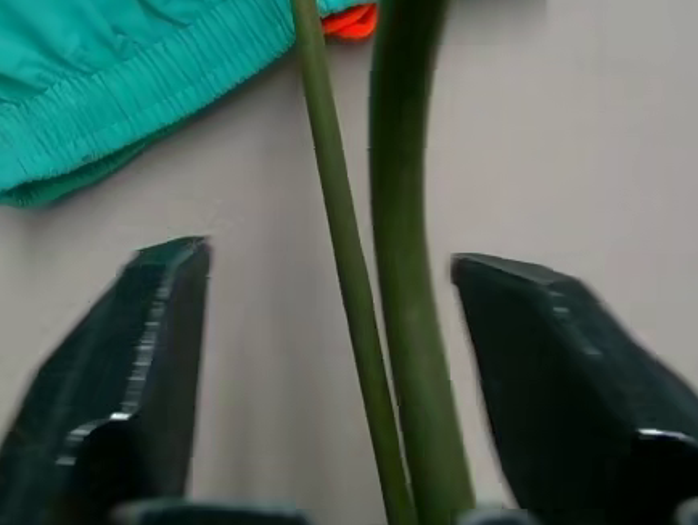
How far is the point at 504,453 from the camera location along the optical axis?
88mm

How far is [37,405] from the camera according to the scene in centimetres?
6.0

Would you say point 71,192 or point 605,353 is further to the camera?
point 71,192

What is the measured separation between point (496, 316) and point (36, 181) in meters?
0.14

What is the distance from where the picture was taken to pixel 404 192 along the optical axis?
0.272 feet

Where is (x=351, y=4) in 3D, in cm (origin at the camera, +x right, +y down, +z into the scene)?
(0.1, -8.0, 19.3)

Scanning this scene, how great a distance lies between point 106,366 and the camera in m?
0.06

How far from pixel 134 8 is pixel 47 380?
155 millimetres

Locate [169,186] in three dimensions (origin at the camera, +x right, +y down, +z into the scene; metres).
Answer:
(-0.055, -0.024, 0.192)

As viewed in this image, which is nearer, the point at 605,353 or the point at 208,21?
the point at 605,353

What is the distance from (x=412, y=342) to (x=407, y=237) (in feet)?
0.04

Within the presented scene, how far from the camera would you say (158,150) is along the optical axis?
0.632 feet

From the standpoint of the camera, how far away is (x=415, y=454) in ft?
0.27

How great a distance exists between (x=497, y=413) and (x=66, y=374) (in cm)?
5.5

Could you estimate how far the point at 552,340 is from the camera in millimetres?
74

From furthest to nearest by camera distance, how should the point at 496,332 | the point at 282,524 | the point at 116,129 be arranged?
the point at 116,129, the point at 496,332, the point at 282,524

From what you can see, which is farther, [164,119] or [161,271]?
[164,119]

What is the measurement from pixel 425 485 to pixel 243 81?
158mm

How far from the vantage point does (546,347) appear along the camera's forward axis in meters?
0.07

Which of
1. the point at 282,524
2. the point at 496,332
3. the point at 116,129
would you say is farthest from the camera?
the point at 116,129

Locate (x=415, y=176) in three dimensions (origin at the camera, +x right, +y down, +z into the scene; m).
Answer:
(0.009, -0.011, 0.083)

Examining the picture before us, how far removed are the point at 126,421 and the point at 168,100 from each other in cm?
14.2

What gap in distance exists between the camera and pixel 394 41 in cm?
6.9
